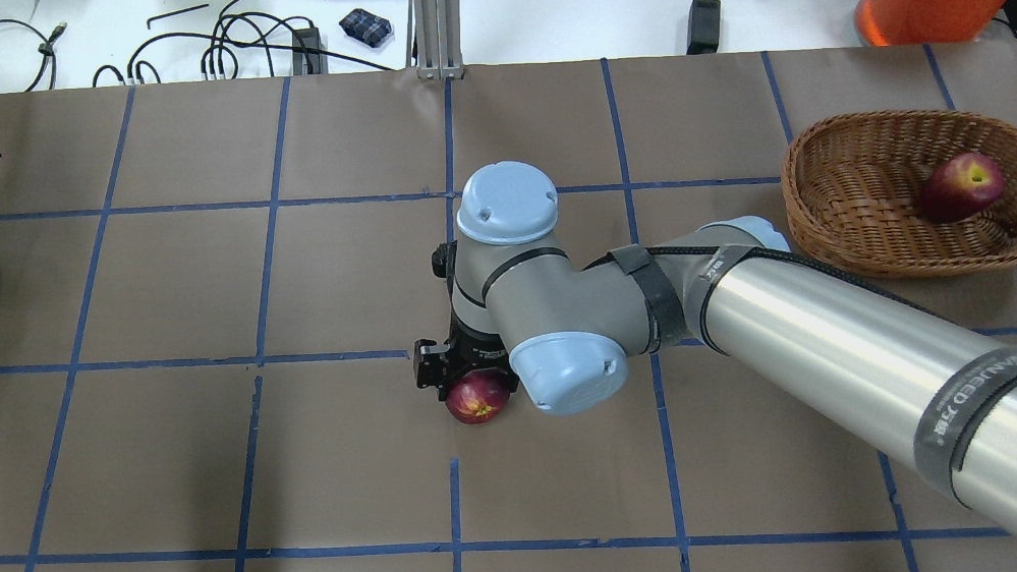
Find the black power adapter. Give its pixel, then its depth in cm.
(703, 16), 117.1 cm
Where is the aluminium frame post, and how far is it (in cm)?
(434, 38), 99.9 cm
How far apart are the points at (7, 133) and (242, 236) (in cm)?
43.5
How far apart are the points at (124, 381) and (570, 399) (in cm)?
62.0
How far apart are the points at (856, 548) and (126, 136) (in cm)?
110.1
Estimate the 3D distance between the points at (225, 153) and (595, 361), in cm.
75.4
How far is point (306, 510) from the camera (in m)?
0.810
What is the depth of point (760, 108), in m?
1.014
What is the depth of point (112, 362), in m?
0.904
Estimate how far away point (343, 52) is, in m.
1.213
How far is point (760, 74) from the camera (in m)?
1.036
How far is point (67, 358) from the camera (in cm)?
90.8
